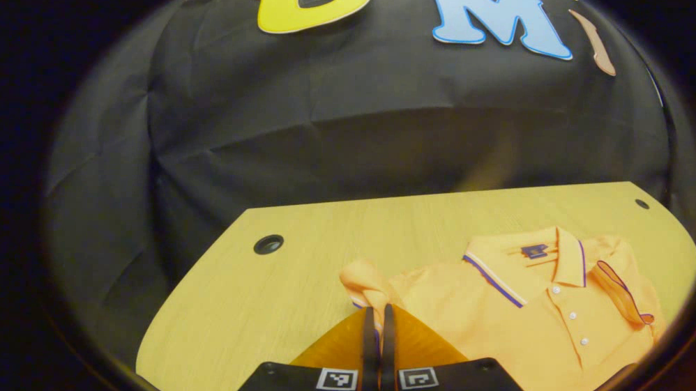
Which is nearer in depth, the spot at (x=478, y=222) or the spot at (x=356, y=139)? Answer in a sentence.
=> Comparing the spot at (x=478, y=222) and the spot at (x=356, y=139), the smaller distance from the camera belongs to the spot at (x=478, y=222).
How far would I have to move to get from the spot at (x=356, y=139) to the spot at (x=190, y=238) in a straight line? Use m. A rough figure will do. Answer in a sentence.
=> The 3D distance between the spot at (x=356, y=139) and the spot at (x=190, y=238) comes to 0.75 m.
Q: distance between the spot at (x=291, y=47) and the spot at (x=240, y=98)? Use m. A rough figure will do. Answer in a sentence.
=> The spot at (x=240, y=98) lies at a distance from the spot at (x=291, y=47) of about 0.18 m.
